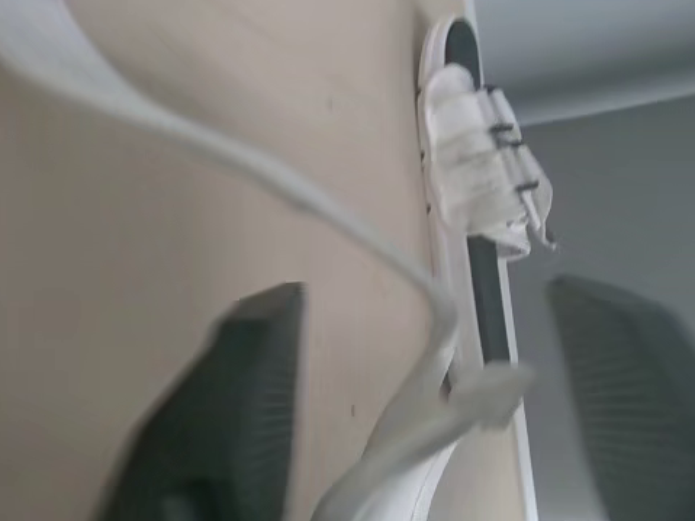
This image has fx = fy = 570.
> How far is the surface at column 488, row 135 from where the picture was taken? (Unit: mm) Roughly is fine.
346
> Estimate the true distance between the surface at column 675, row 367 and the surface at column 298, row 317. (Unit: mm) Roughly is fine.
55
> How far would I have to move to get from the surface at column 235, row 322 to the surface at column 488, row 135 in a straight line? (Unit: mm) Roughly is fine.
296
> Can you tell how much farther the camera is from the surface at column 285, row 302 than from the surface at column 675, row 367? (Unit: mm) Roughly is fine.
22
